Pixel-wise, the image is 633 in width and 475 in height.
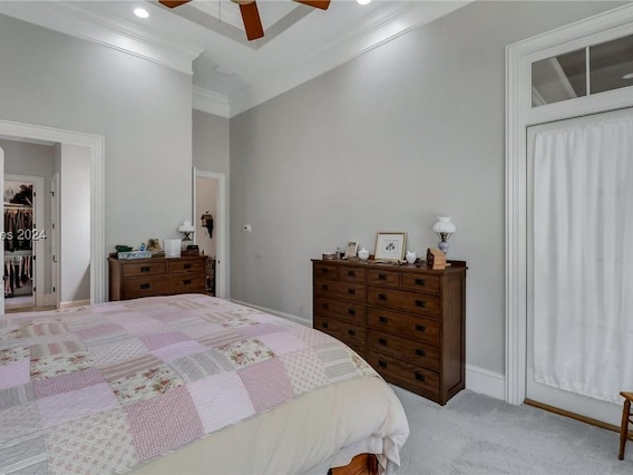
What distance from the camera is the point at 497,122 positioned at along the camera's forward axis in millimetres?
2699

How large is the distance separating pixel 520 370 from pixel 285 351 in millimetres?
2195

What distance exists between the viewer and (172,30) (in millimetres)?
3780

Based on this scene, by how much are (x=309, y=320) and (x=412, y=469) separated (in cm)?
258

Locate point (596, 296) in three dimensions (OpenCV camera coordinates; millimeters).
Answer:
(1939, 404, 2295)

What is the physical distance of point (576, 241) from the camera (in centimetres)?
238

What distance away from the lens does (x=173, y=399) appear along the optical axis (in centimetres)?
104

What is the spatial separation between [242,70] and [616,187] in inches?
173

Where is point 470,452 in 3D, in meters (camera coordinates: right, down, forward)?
(0.93, 1.30, 2.01)

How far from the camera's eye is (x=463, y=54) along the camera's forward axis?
9.48 ft

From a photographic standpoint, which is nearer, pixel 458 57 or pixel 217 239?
pixel 458 57

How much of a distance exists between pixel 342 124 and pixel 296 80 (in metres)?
1.09

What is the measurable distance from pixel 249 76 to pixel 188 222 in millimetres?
2316

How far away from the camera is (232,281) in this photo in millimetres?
5688

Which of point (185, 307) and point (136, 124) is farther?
point (136, 124)

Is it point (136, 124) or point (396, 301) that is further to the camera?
point (136, 124)

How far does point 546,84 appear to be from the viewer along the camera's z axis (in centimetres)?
252

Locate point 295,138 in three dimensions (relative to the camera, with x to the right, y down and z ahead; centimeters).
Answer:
(-28, -134, 450)

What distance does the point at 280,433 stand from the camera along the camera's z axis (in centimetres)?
111

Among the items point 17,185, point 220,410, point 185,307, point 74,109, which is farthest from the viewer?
point 17,185

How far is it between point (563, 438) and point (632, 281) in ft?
3.64

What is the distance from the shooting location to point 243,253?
543 cm

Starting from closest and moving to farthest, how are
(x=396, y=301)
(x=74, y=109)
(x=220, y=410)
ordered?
(x=220, y=410)
(x=396, y=301)
(x=74, y=109)
